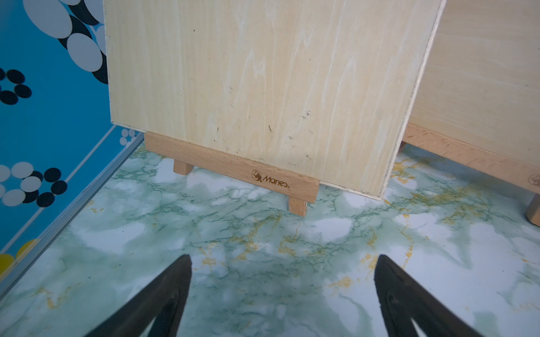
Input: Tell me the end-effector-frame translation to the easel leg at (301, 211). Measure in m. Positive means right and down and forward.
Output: 0.024, 0.050, 0.094
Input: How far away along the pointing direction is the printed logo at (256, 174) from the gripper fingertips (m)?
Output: 0.090
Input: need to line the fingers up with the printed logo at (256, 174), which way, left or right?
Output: left
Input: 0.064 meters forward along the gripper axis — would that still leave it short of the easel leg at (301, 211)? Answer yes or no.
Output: yes
